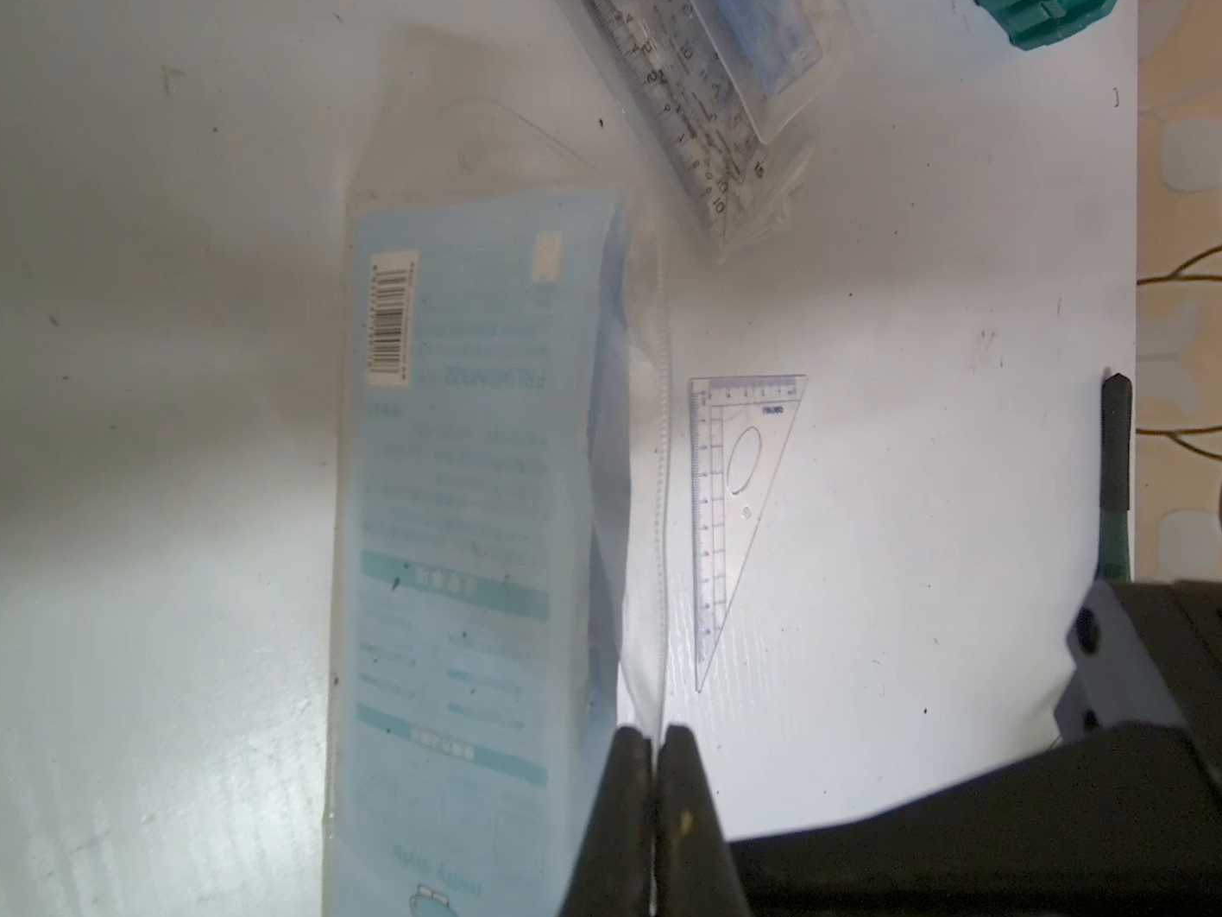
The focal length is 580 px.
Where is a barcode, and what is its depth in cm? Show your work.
Pixel: (394, 263)
Edges: (384, 386), (395, 251)
Size in the image = sqrt((395 - 384)^2 + (386 - 251)^2) = 135 px
Physical size: about 3.1 cm
Depth = focal length * physical size / size in the image = 580 * 3.1 / 135 = 13.3 cm
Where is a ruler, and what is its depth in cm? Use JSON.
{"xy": [740, 407], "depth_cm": 23.9}
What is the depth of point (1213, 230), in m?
0.532
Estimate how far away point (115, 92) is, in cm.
12.5
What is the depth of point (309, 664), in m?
0.153
